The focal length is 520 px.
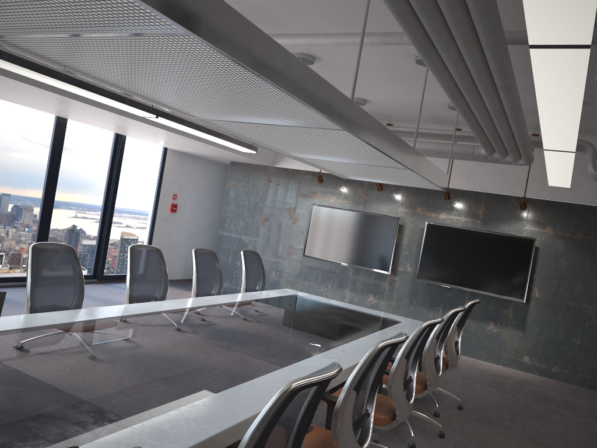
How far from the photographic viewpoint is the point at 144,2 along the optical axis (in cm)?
172

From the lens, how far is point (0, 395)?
2131 mm

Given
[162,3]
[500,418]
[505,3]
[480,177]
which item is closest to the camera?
[162,3]

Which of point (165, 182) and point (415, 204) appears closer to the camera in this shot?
point (415, 204)

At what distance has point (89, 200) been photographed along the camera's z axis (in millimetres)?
8496

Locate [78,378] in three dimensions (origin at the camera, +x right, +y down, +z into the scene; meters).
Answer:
(-1.04, 0.73, 2.45)

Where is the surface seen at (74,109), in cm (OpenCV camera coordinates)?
(-280, -143, 647)

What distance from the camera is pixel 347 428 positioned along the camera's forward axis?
257 centimetres

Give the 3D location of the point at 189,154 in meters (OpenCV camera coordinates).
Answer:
(-2.19, -1.38, 10.36)

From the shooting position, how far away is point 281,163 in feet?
31.6

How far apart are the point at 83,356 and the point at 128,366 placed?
26cm

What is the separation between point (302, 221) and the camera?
9.37 metres

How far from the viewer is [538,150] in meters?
7.67

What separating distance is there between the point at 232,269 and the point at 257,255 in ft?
11.4

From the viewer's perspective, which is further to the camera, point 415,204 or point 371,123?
point 415,204

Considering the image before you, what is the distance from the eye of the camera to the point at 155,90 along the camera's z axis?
3.25 meters

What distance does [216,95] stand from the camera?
3098 mm

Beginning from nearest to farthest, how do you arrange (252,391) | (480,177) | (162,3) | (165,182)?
1. (162,3)
2. (252,391)
3. (480,177)
4. (165,182)

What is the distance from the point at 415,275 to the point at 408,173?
11.2 feet

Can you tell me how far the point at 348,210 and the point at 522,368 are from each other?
142 inches

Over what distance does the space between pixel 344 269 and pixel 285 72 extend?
6.60 m

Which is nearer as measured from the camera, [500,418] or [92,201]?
[500,418]

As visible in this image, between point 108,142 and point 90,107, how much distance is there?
2.72 metres
